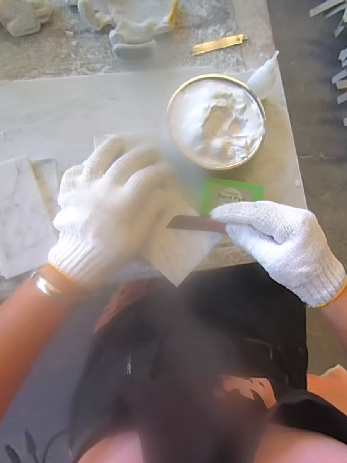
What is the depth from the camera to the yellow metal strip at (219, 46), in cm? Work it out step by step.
Opposite edges: (191, 51), (246, 37)
True size parallel to the image plane ≈ 9.9 cm
Apparent size = √((246 - 191)² + (51 - 37)²) = 57 px
Focal length ≈ 280 px
Depth = focal length · true size / apparent size = 280 · 9.9 / 57 = 48.6 cm
